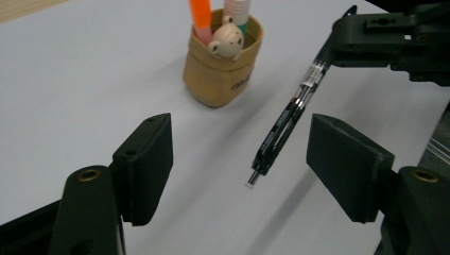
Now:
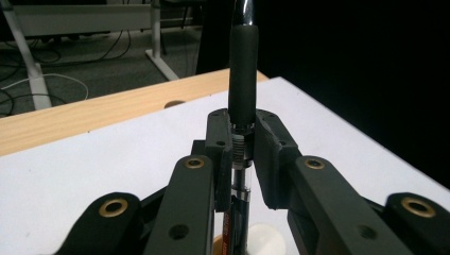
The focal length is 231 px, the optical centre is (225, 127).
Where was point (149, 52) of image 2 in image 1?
out of view
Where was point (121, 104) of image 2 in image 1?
out of view
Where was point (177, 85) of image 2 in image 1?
out of view
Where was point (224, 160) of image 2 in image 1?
on the gripper
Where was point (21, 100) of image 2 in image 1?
out of view
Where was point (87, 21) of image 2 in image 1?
out of view
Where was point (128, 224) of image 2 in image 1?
on the gripper
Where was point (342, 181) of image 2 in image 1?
on the gripper
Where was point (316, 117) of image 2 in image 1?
out of view
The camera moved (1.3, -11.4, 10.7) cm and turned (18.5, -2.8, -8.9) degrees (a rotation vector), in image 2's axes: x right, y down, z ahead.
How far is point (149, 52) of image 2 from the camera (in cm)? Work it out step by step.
Same point in image 1: out of view, so can't triangulate
Estimated depth ≈ 178.2 cm
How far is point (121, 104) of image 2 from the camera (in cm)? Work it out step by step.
Same point in image 1: out of view, so can't triangulate
Estimated depth ≈ 38.8 cm
